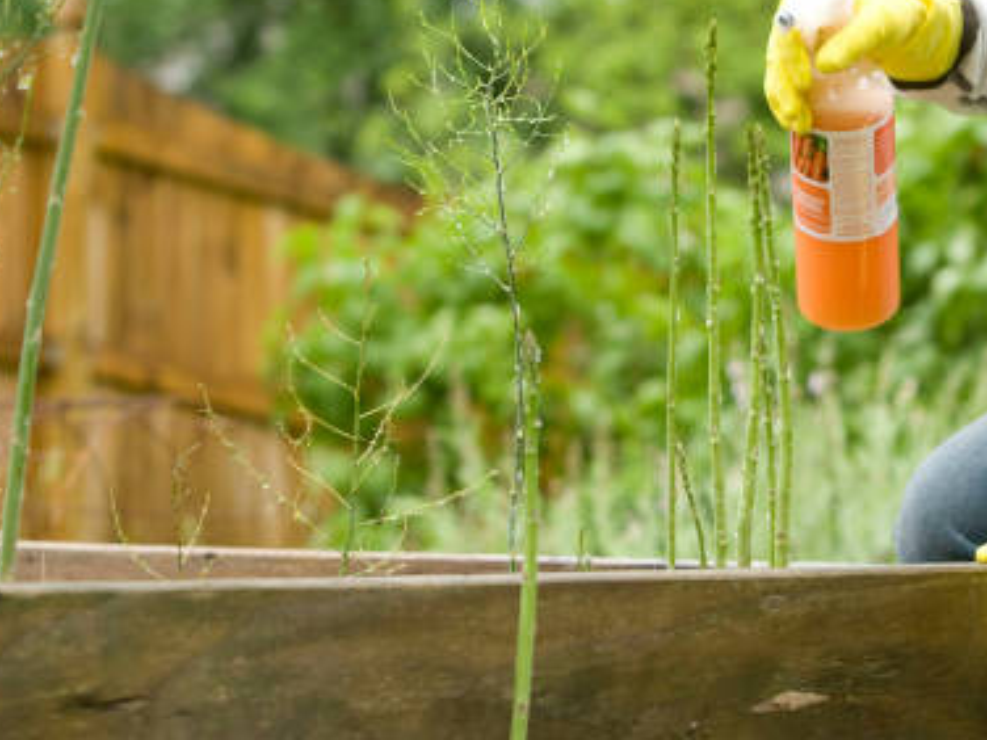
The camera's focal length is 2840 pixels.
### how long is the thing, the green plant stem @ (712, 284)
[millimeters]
371mm

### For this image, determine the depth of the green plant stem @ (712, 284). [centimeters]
198.3cm

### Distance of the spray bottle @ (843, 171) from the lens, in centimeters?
220.9cm

